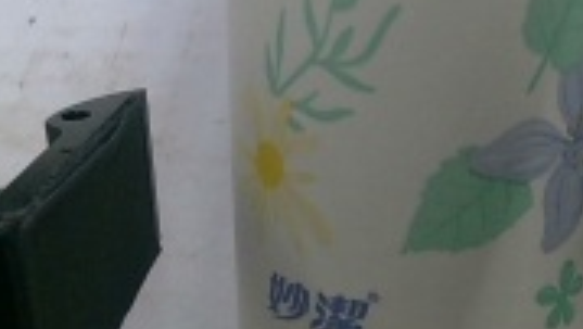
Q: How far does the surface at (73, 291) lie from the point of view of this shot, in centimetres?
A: Roughly 7.9 centimetres from the viewpoint.
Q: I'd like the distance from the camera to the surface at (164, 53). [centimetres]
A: Its depth is about 23.2 centimetres.
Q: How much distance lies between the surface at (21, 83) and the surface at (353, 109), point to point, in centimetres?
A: 18.4 centimetres or so.
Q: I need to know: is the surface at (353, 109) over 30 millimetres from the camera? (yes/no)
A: Yes
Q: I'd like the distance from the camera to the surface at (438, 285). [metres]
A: It's roughly 0.076 metres from the lens.
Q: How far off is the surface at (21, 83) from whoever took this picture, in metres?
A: 0.231 metres, roughly.
